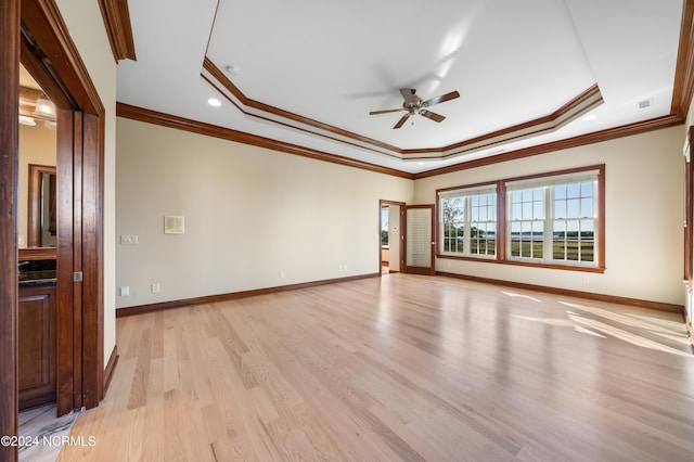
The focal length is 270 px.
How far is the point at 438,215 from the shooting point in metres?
7.26

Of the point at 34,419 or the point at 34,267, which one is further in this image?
the point at 34,267

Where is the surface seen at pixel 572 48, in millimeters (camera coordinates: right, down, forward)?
(2290, -1859, 2723)

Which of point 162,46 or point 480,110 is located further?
point 480,110

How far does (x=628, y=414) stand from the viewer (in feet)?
5.78

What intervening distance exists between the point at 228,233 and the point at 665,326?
20.5 feet

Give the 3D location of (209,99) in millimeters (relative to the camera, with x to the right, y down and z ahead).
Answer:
(-1777, -1706, 3465)

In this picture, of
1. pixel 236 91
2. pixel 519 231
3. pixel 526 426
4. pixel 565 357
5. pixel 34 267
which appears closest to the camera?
pixel 526 426

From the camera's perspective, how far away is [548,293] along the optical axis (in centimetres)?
516

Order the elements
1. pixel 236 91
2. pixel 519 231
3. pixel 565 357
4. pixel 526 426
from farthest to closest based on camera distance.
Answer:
pixel 519 231 > pixel 236 91 > pixel 565 357 > pixel 526 426

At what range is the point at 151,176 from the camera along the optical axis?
3859mm

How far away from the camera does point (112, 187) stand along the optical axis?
224 cm

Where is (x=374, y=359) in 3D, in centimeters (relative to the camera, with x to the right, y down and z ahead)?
(26, 121, 251)

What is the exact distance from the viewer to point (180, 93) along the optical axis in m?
3.32

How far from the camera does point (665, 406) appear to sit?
185cm

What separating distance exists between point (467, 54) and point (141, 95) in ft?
12.9

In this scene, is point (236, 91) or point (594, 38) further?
point (236, 91)

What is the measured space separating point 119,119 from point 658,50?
6.10 m

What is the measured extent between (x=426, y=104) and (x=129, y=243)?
4.45 meters

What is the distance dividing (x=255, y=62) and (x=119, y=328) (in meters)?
3.51

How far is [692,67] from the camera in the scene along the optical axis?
265 centimetres

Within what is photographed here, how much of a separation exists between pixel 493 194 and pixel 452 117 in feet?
8.37

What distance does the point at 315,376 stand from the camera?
2215mm
